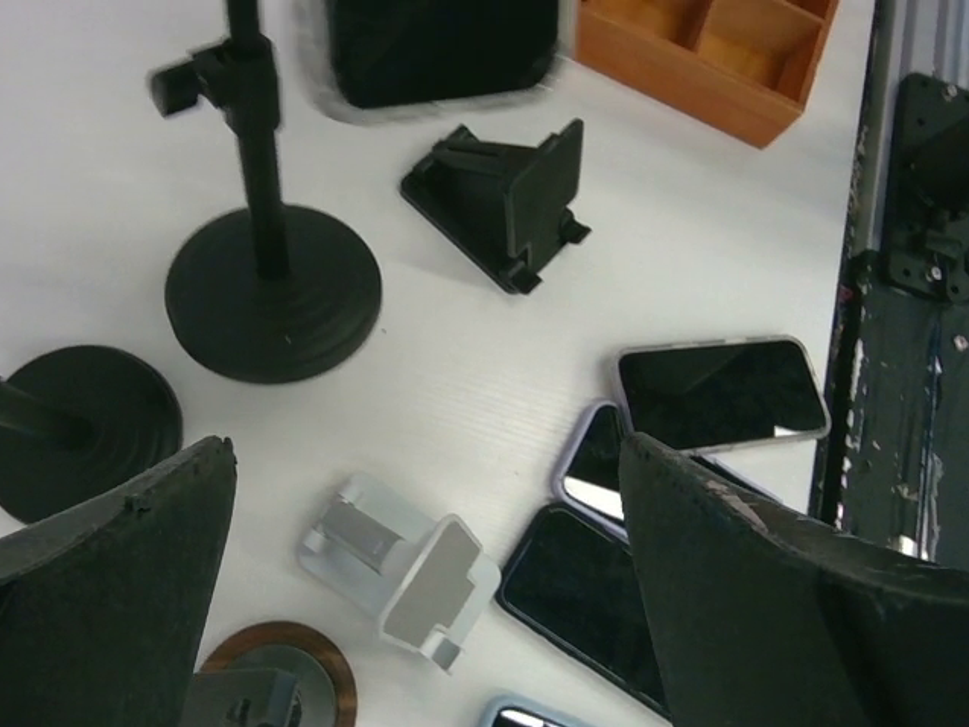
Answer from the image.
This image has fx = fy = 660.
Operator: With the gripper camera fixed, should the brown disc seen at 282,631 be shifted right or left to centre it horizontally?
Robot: Right.
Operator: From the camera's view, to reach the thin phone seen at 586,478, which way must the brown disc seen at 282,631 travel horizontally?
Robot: Right.
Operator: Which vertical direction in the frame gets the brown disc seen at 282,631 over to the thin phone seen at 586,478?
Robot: Up.
